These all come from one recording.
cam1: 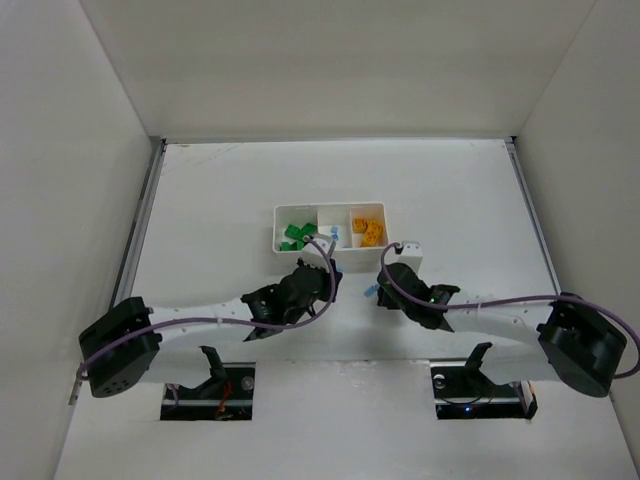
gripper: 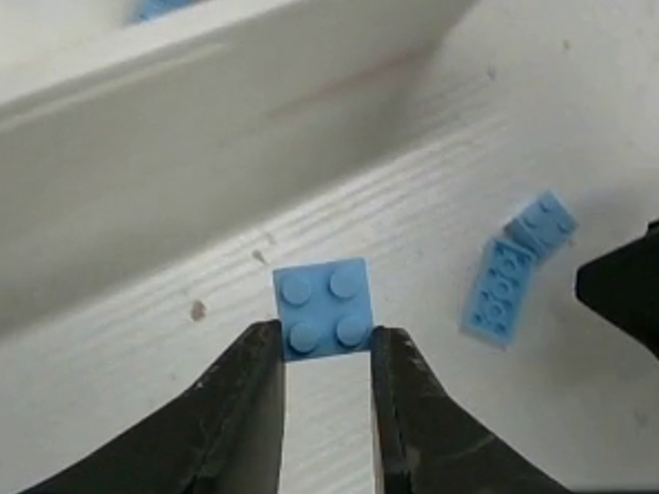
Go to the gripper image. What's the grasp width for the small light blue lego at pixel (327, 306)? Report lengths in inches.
0.6 inches

